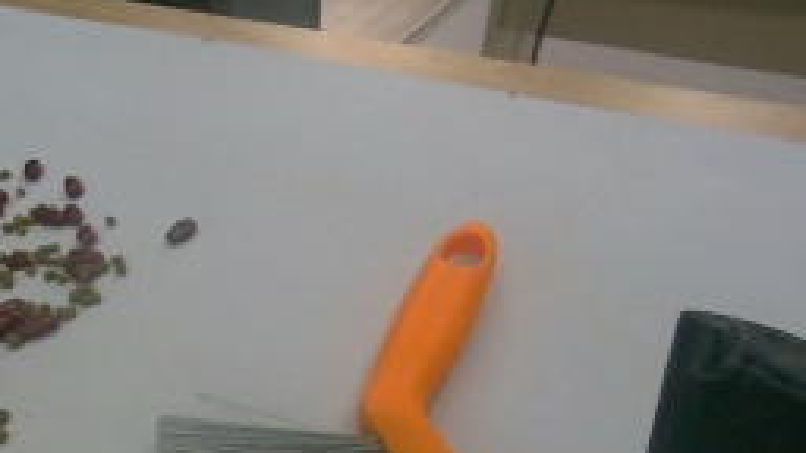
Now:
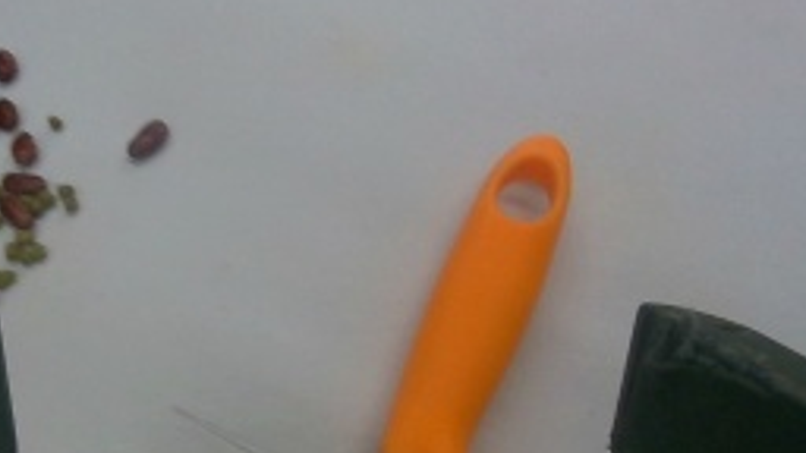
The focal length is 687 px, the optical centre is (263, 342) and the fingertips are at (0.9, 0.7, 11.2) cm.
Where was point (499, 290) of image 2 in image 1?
[445, 306]
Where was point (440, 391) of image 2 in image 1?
[405, 365]
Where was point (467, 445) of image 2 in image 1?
[430, 400]
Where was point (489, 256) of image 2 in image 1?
[437, 286]
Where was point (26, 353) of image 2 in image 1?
[81, 360]
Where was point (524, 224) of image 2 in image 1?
[463, 269]
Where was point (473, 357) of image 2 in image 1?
[429, 345]
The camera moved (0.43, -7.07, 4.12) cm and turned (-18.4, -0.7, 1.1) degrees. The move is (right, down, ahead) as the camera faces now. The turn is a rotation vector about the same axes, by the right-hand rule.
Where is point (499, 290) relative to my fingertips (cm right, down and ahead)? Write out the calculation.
Match in image 1: (445, 306)
Lens distortion: small
With the camera's turn undone = (445, 306) rotated by (18.4, 0.7, -1.1) degrees = (465, 68)
Disparity in y = 68 - 290 = -222 px
Pixels from centre = 68 - 342 = -274 px
Depth = (focal length * move down - pixels from centre * move ahead) / disparity = (687 * (-7.07) - (-274) * 4.12) / (-222) = (-4857.09 - (-1128.88)) / (-222) = -3728.21 / (-222) = 16.8 cm
Right of the camera = (x - centre x) * depth / focal length = (499 - 263) * 16.8 / 687 = 5.8 cm
Down from the camera = (y - centre y) * depth / focal length = (290 - 342) * 16.8 / 687 = -1.3 cm
From the fingertips = (right, down, depth) - fingertips = (5.8, -1.3, 16.8) - (0.9, 0.7, 11.2) = (4.9, -2.0, 5.6) cm
Between the fingers? no
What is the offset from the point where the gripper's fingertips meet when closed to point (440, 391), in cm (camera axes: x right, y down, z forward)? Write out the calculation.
Match in image 1: (405, 365)
Lens distortion: small
With the camera's turn undone = (405, 365) rotated by (18.4, 0.7, -1.1) degrees = (418, 135)
Disparity in y = 135 - 391 = -256 px
Pixels from centre = 135 - 342 = -207 px
Depth = (focal length * move down - pixels from centre * move ahead) / disparity = (687 * (-7.07) - (-207) * 4.12) / (-256) = (-4857.09 - (-852.84)) / (-256) = -4004.25 / (-256) = 15.6 cm
Right of the camera = (x - centre x) * depth / focal length = (440 - 263) * 15.6 / 687 = 4.0 cm
Down from the camera = (y - centre y) * depth / focal length = (391 - 342) * 15.6 / 687 = 1.1 cm
From the fingertips = (right, down, depth) - fingertips = (4.0, 1.1, 15.6) - (0.9, 0.7, 11.2) = (3.1, 0.4, 4.4) cm
Between the fingers? no
